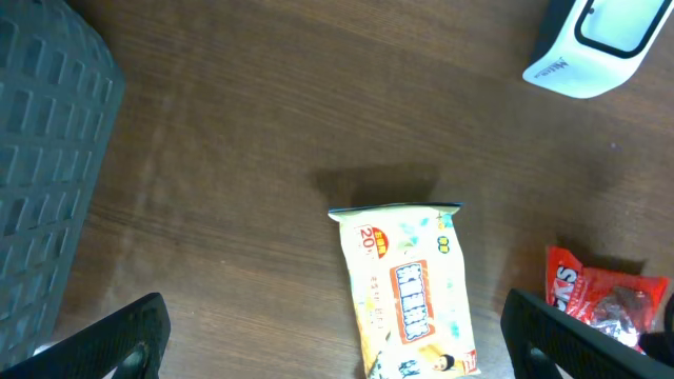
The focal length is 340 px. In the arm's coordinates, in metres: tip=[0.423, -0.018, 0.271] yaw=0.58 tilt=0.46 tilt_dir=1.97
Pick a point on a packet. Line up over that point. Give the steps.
Packet: pixel (401, 247)
Spot straight below the gripper: (314, 218)
Error right in the picture ≈ 0.088 m
Error up in the picture ≈ -0.025 m
Picture right, in the arm's axes = (cos(yaw), sin(yaw)) = (cos(0.58), sin(0.58)) = (0.836, 0.548)
Picture up, in the arm's axes = (-sin(yaw), cos(yaw)) = (-0.548, 0.836)
Move = error right × picture right + error up × picture up = 0.088 × (0.836, 0.548) + (-0.025) × (-0.548, 0.836) = (0.087, 0.027) m
Target = tip + move = (0.423, -0.018) + (0.087, 0.027) = (0.510, 0.009) m
Distance to move = √(0.087² + 0.027²) = 0.091 m
Lined up already (within 0.02 m)? 0.091 ≥ 0.02, so no
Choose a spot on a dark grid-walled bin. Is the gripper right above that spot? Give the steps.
Dark grid-walled bin: pixel (61, 80)
Spot straight below the gripper: (314, 218)
Error right in the picture ≈ -0.180 m
Error up in the picture ≈ 0.108 m
Picture right, in the arm's axes = (cos(yaw), sin(yaw)) = (cos(0.58), sin(0.58)) = (0.836, 0.548)
Picture up, in the arm's axes = (-sin(yaw), cos(yaw)) = (-0.548, 0.836)
Move = error right × picture right + error up × picture up = -0.180 × (0.836, 0.548) + 0.108 × (-0.548, 0.836) = (-0.210, -0.008) m
Target = tip + move = (0.423, -0.018) + (-0.210, -0.008) = (0.213, -0.026) m
Distance to move = √((-0.210)² + (-0.008)²) = 0.210 m
Lined up (within 0.02 m)? 0.210 ≥ 0.02, so no
